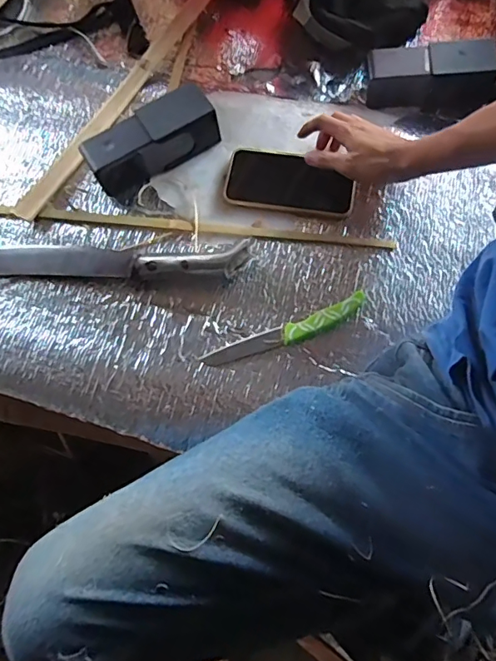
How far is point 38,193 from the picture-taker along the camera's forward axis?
1.945 feet

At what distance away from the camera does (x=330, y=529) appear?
353mm

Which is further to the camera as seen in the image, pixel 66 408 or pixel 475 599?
pixel 66 408

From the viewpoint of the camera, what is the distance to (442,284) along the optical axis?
0.518 metres

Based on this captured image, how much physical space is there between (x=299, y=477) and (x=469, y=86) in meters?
0.516

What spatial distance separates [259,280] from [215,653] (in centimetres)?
34.3

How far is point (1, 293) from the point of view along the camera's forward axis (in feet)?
1.835

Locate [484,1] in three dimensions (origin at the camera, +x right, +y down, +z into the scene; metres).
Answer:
(0.332, -0.461, 0.639)

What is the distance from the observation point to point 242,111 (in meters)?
0.607

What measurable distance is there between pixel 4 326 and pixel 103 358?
0.119 meters

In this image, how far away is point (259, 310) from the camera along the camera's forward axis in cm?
53.0

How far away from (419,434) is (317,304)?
21.0cm

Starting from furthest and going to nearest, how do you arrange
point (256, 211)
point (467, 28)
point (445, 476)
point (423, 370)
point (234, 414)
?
point (467, 28) > point (256, 211) > point (234, 414) > point (423, 370) > point (445, 476)

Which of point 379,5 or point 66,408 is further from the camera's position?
point 379,5

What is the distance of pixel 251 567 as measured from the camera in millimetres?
352

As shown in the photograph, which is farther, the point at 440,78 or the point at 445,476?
the point at 440,78

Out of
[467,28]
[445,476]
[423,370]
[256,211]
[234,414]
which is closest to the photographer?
[445,476]

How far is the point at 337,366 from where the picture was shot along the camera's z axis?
0.508m

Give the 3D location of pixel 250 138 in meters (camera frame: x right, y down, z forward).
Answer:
(0.004, -0.241, 0.597)

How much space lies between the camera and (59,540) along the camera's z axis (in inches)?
14.99

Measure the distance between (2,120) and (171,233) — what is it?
11.20 inches

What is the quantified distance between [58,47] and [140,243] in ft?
1.171

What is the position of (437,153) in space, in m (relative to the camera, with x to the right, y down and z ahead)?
(0.182, -0.170, 0.447)
